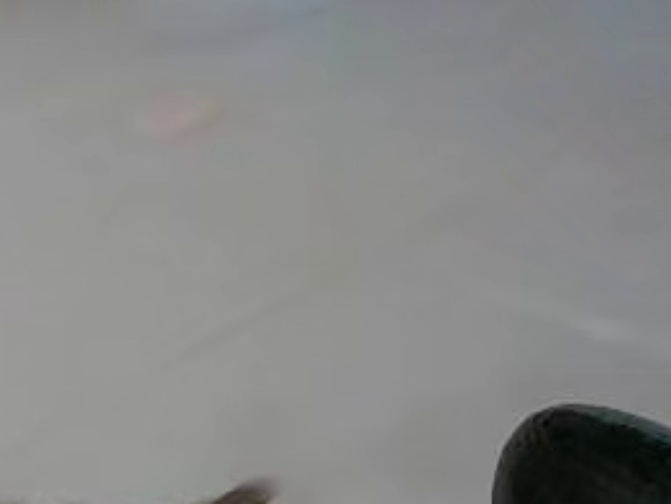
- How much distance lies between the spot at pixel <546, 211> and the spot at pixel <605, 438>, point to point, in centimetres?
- 31.9 cm
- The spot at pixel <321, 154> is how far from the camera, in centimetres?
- 46.1 cm
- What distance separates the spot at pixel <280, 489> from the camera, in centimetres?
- 27.1 cm
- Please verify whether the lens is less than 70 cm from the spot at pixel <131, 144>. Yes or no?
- yes
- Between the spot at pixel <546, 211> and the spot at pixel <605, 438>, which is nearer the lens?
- the spot at pixel <605, 438>
